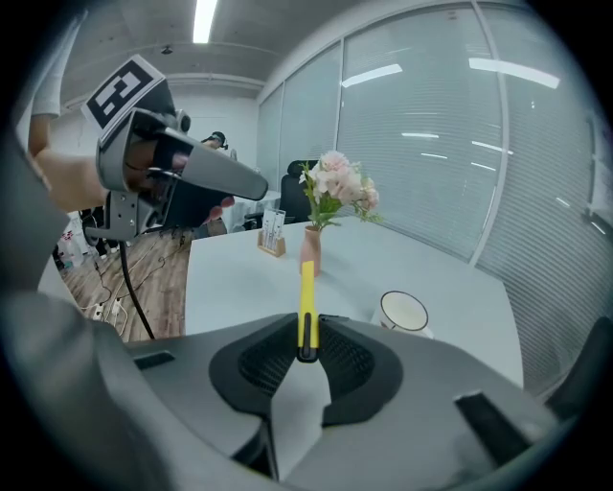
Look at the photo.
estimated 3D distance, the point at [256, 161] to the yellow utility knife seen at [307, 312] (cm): 319.7
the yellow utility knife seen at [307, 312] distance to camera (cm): 11.8
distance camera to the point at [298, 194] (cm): 133.3
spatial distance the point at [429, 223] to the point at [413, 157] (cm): 38.1
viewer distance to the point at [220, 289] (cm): 30.7
